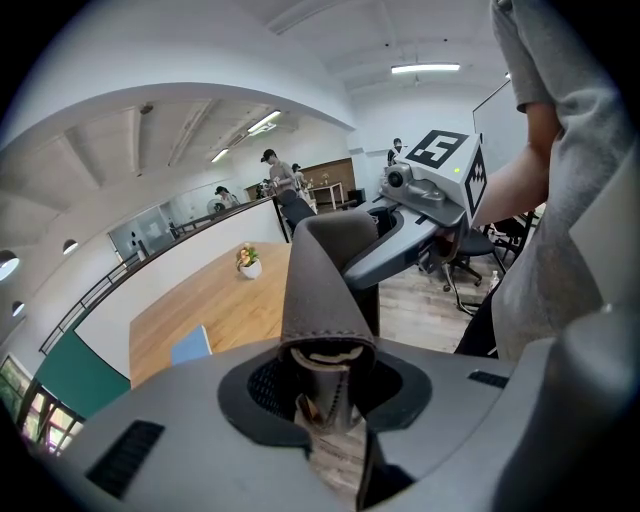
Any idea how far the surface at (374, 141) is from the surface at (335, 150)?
It's about 1.210 m.
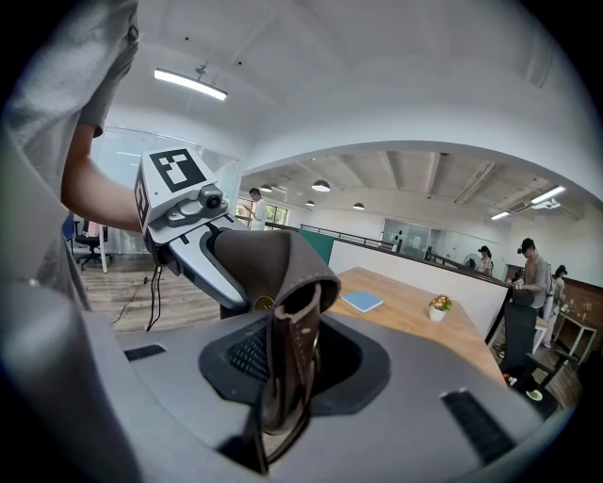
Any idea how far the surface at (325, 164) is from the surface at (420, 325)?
It's about 5.503 m.
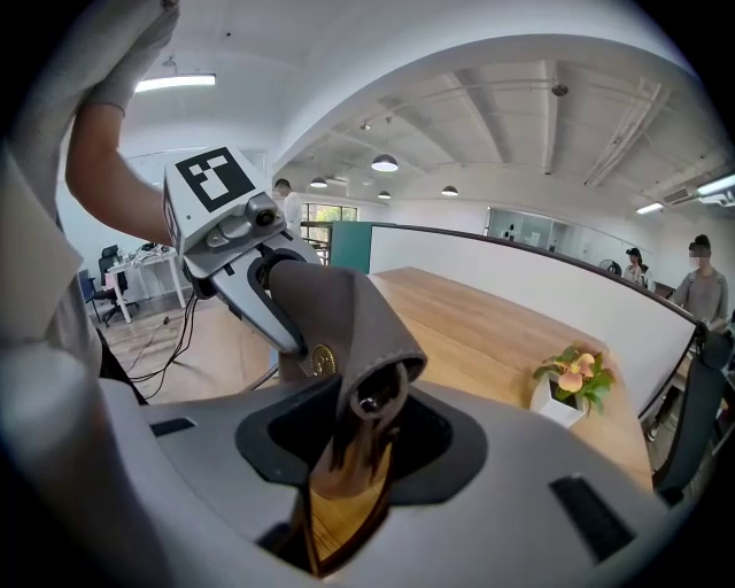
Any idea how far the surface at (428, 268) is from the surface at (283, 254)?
It's about 0.883 m.
